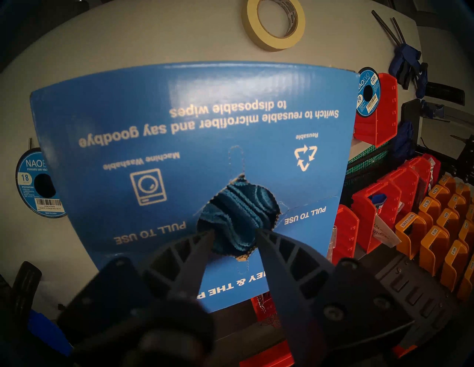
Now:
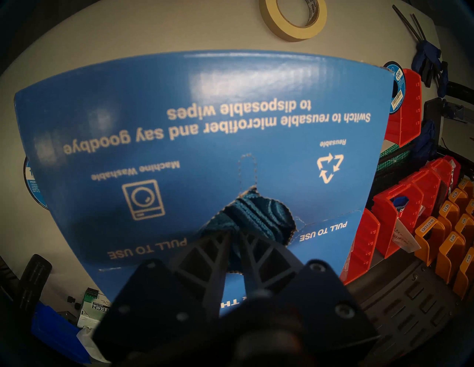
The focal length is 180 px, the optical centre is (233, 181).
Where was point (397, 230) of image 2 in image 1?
[377, 226]
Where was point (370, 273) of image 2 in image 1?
hidden
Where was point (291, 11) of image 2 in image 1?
[271, 21]
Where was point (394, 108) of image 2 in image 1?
[369, 111]
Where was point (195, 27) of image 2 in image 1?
[180, 38]
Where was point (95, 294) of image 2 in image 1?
hidden
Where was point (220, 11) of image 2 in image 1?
[204, 22]
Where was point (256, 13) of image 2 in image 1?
[238, 25]
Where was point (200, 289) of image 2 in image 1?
moved
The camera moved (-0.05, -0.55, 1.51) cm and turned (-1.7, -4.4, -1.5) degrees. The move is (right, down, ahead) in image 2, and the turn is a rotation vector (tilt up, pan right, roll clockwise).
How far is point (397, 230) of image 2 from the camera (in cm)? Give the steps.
Match in image 1: (377, 226)
Lens distortion: too large to triangulate
Estimated depth ~ 33.5 cm
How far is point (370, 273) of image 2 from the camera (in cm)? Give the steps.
Match in image 1: hidden, so can't triangulate
Estimated depth ~ 37.6 cm
